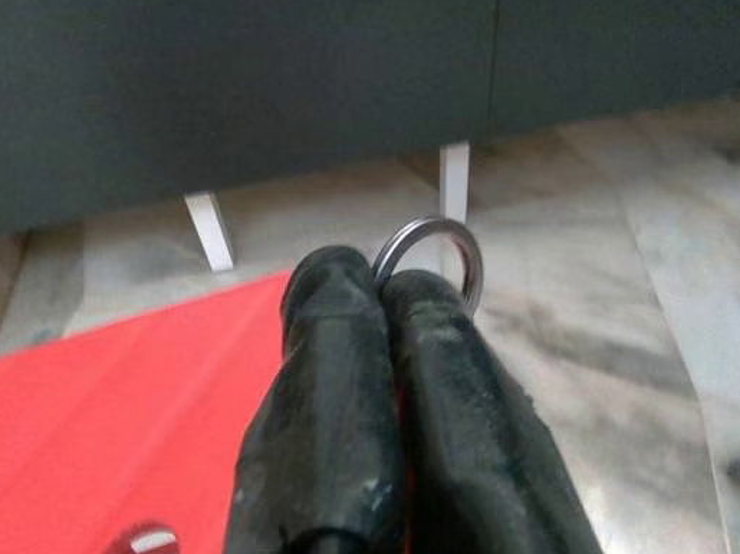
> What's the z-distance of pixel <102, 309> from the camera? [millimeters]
~931 mm
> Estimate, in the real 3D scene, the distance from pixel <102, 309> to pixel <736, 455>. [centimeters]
~91 cm
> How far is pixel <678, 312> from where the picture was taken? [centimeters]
~84 cm
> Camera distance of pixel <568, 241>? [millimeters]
~954 mm
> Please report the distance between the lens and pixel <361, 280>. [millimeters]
~83 mm
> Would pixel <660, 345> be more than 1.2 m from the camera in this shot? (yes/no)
No
